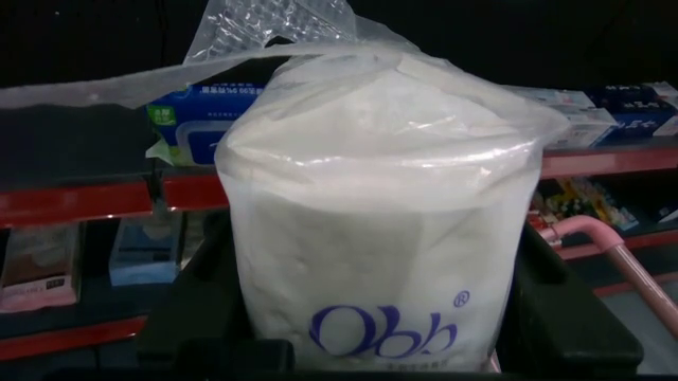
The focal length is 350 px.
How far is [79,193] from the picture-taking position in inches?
14.02

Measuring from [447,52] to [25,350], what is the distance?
95.4 cm

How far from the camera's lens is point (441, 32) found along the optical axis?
655 mm

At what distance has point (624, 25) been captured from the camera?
76.0 cm

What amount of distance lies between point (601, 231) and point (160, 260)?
0.75 metres

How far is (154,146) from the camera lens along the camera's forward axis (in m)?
0.39

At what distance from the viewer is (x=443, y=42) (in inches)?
26.44

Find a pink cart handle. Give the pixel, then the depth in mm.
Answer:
[625, 264], 472 mm

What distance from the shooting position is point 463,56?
26.92 inches

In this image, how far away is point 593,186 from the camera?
1048 millimetres

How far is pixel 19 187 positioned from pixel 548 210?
43.46 inches

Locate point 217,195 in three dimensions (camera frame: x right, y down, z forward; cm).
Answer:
(-12.8, 0.5, 38.1)

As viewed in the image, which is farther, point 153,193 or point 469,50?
point 469,50

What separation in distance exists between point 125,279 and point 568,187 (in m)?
1.16

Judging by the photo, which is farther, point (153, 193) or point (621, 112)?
point (621, 112)

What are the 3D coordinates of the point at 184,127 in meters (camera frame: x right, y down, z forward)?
(-0.135, -0.057, 0.315)

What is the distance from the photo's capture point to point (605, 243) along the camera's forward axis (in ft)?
1.61

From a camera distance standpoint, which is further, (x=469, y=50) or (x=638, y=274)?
(x=469, y=50)
